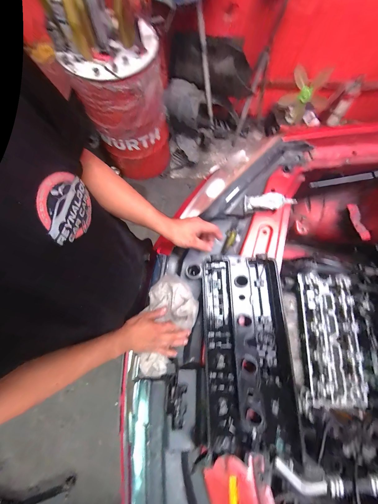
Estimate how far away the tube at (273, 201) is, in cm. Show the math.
Edges: (243, 204), (295, 199)
Actual span ≈ 15.6 cm
Apparent span = √((295 - 243)² + (204 - 199)²) = 52 px
Focal length ≈ 190 px
Depth = focal length · actual span / apparent span = 190 · 15.6 / 52 = 57.0 cm
